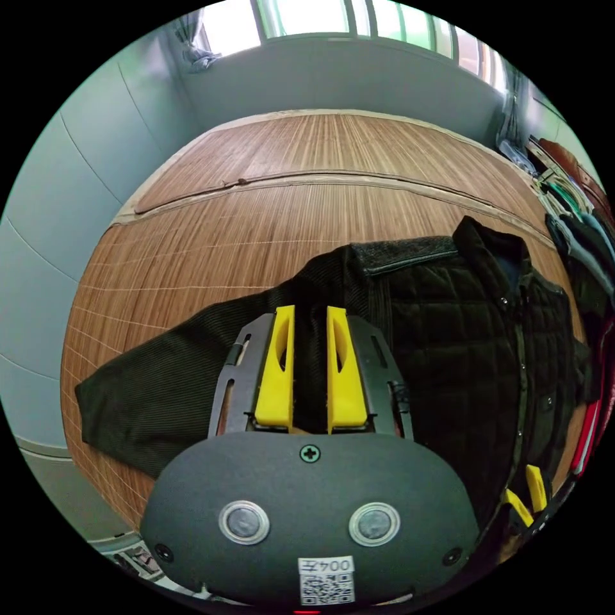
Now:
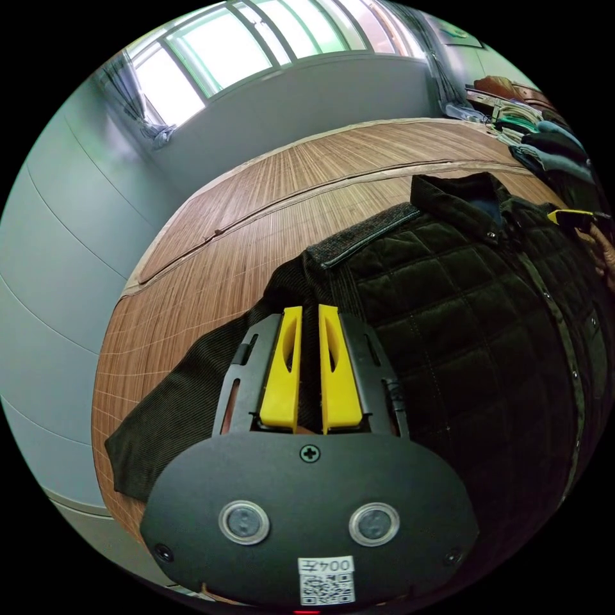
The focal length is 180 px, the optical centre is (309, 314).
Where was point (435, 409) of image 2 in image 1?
[419, 427]
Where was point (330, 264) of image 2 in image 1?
[373, 272]
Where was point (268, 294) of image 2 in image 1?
[299, 281]
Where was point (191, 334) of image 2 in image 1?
[196, 294]
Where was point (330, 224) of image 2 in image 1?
[374, 226]
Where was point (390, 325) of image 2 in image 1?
[407, 352]
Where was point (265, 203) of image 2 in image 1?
[303, 168]
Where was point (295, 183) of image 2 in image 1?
[340, 159]
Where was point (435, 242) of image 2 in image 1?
[460, 289]
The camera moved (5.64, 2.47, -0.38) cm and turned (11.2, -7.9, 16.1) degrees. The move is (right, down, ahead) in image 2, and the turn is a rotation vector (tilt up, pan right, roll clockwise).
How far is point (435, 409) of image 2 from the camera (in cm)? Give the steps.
In image 1: (419, 427)
Lens distortion: too large to triangulate
Depth by eye ≈ 9.4 cm
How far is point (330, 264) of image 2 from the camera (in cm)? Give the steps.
In image 1: (373, 272)
Lens distortion: small
Corrected for the turn = (373, 272) rotated by (-11.2, 7.9, -16.1) degrees = (389, 286)
Shift in x = 389 − 330 = 59 px
Pixels from centre = 389 − 309 = 80 px
Depth = (focal length × move right − pixels from centre × move ahead) / shift = (180 × 5.64 − 80 × (-0.38)) / 59 = (1015.2 − (-30.4)) / 59 = 1045.6 / 59 = 17.7 cm
